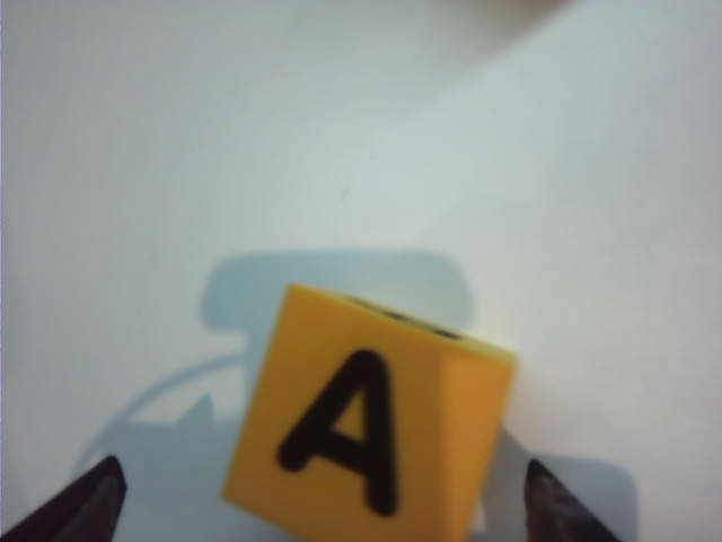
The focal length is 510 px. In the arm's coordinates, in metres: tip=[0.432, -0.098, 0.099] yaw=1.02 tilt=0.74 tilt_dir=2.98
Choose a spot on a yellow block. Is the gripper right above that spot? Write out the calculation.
Yellow block: at (367, 434)
Going straight down, the gripper lands at: (330, 473)
Offset right in the image ≈ 0.007 m
Offset up in the image ≈ 0.007 m
Image right, in the arm's axes = (cos(yaw), sin(yaw)) = (cos(1.02), sin(1.02)) = (0.523, 0.852)
Image up, in the arm's axes = (-sin(yaw), cos(yaw)) = (-0.852, 0.523)
Move = offset right · image right + offset up · image up = 0.007 · (0.523, 0.852) + 0.007 · (-0.852, 0.523) = (-0.002, 0.010) m
Goal = tip + move = (0.432, -0.098) + (-0.002, 0.010) = (0.430, -0.088) m
Length of the move = √((-0.002)² + 0.010²) = 0.010 m
Lined up (within 0.02 m)? 0.010 < 0.02, so yes
